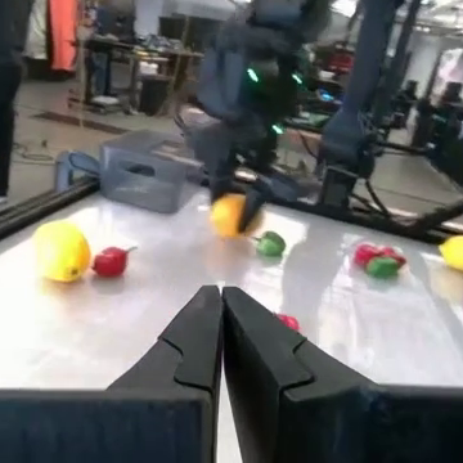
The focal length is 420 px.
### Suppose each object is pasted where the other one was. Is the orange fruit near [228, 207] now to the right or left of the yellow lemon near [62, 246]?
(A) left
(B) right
A

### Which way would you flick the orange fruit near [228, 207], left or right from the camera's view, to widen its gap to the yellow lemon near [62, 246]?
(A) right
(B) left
A

